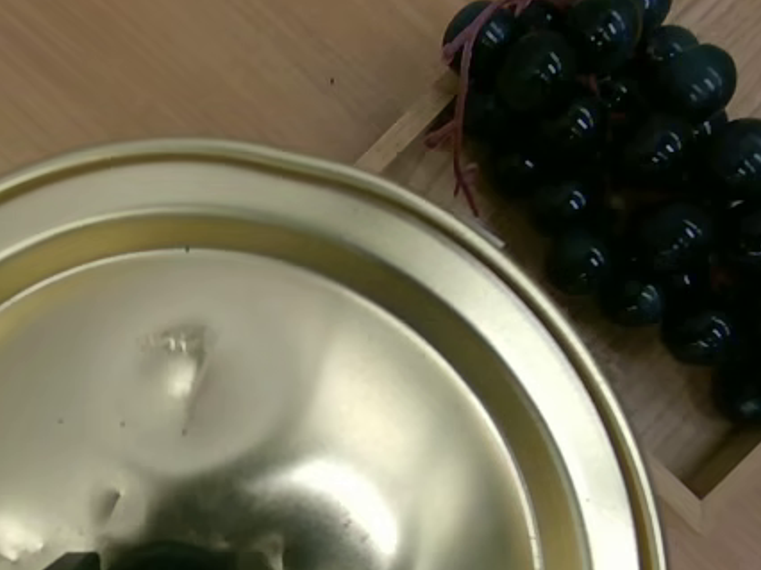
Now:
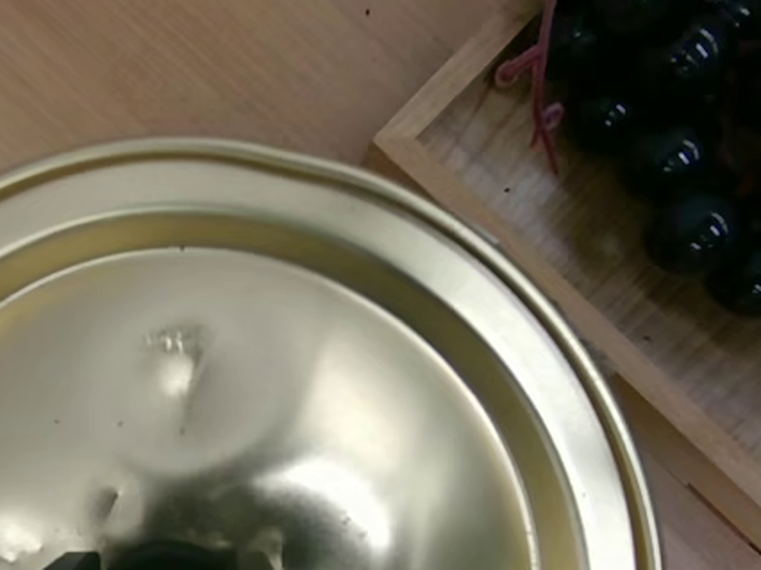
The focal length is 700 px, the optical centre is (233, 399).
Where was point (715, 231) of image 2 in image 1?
[594, 262]
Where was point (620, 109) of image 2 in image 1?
[528, 164]
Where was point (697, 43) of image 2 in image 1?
[578, 118]
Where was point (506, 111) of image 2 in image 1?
[442, 163]
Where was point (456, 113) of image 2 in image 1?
[403, 163]
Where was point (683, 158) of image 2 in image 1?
[573, 204]
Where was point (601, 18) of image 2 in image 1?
[505, 99]
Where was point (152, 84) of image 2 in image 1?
[156, 138]
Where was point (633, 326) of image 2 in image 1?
hidden
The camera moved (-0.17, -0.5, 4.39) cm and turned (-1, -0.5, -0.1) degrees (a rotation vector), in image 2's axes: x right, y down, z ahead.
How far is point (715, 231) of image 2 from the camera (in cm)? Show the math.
Same point in image 1: (594, 262)
Lens distortion: small
Without the rotation = (594, 262) rotated by (1, 0.5, 0.1) degrees = (603, 249)
Disparity in x = 603 - 715 = -112 px
Pixels from centre = 603 - 233 = 370 px
Depth = (focal length · move right - pixels from centre · move ahead) / disparity = (700 · (-0.17) - 370 · 4.39) / (-112) = (-119 - 1624.3) / (-112) = -1743.3 / (-112) = 15.6 cm
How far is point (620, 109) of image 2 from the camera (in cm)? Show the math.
Same point in image 1: (528, 164)
Lens distortion: small
Without the rotation = (528, 164) rotated by (1, 0.5, 0.1) degrees = (537, 150)
Disparity in x = 537 - 620 = -83 px
Pixels from centre = 537 - 233 = 304 px
Depth = (focal length · move right - pixels from centre · move ahead) / disparity = (700 · (-0.17) - 304 · 4.39) / (-83) = (-119 - 1334.56) / (-83) = -1453.56 / (-83) = 17.5 cm
